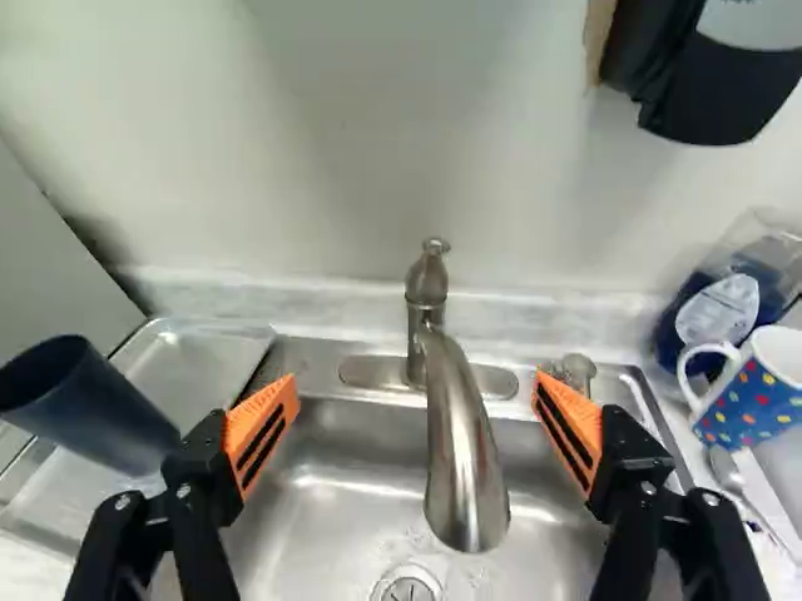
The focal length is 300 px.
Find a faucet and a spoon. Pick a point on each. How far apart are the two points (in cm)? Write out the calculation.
Faucet: pixel (466, 501), depth ≈ 16.2 cm
Spoon: pixel (728, 475), depth ≈ 31.6 cm
Difference in the image plane ≈ 32.7 cm
Depth difference = 31.6 − 16.2 = 15.4 cm
Distance = √(difference in the image plane² + depth difference²) = √(32.7² + 15.4²) = 36.1 cm
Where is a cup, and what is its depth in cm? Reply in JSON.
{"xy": [753, 401], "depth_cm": 29.0}
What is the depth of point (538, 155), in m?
0.319
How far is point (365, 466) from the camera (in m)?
0.517
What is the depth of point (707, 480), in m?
0.328
